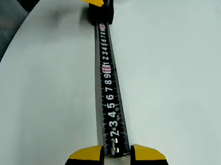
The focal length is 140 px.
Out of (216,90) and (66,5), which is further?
(66,5)

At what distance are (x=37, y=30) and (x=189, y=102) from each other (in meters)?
0.30

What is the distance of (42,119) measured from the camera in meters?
0.15

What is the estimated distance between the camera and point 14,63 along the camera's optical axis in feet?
0.68

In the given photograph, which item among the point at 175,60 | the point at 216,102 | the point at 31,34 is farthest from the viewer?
the point at 31,34

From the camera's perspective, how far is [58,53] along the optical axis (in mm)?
213

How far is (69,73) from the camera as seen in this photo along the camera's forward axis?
0.628 feet

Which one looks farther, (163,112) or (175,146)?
(163,112)

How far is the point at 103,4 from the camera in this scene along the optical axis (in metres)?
0.22

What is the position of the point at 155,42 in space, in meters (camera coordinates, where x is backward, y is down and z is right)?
(-0.222, -0.066, 0.076)

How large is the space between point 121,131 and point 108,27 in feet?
0.58

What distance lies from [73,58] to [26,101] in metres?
0.09

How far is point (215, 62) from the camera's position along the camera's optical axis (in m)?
0.20

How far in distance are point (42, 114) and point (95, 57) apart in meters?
0.11

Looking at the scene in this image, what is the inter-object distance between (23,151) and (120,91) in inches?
5.67

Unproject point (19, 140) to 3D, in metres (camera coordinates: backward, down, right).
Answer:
(-0.139, 0.073, -0.113)

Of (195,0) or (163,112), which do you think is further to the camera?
(195,0)

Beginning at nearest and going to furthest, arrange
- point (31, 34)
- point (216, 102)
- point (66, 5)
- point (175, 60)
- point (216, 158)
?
point (216, 158)
point (216, 102)
point (175, 60)
point (31, 34)
point (66, 5)

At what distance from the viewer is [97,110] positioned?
161 millimetres

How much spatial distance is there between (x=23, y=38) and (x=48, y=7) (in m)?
0.13

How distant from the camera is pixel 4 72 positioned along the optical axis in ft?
0.64

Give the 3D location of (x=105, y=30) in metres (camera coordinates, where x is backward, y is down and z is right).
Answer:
(-0.225, -0.087, -0.008)

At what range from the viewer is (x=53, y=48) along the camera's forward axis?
22.1 centimetres
